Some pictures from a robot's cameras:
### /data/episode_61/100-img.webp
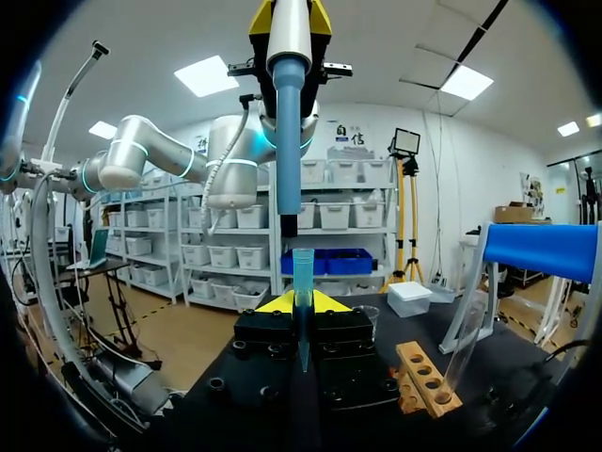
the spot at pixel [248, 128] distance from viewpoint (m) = 0.33
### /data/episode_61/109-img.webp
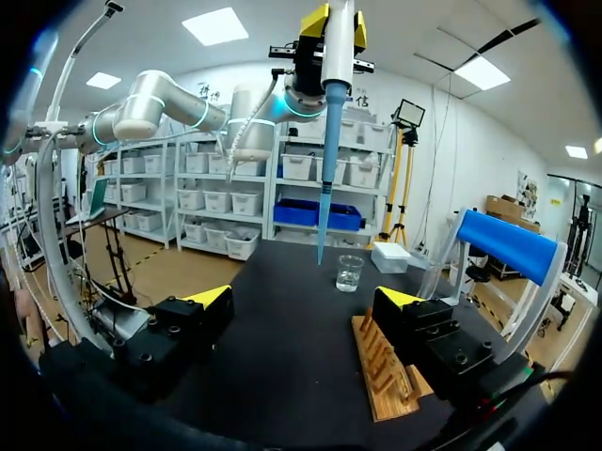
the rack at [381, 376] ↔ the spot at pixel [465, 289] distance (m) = 2.25
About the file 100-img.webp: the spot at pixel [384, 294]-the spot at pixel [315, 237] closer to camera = spot at pixel [384, 294]
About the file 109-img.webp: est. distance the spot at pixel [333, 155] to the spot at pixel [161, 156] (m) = 2.58
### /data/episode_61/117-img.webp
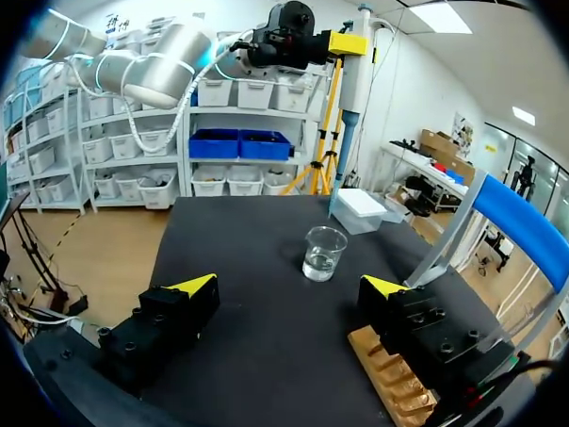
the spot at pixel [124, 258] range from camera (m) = 1.11
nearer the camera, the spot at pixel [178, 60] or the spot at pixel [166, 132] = spot at pixel [178, 60]
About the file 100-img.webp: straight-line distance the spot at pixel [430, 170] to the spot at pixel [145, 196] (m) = 3.96
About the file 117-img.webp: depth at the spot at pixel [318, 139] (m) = 1.60
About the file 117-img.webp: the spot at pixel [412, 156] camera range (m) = 1.79
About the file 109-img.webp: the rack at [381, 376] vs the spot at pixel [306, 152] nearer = rack at [381, 376]
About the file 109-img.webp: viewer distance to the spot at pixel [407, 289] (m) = 0.51
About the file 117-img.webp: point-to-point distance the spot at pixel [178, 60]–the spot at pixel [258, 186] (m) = 1.51
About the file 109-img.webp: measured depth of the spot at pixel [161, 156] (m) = 1.88
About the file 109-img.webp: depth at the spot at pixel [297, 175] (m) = 1.84
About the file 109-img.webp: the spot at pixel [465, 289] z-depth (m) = 1.58
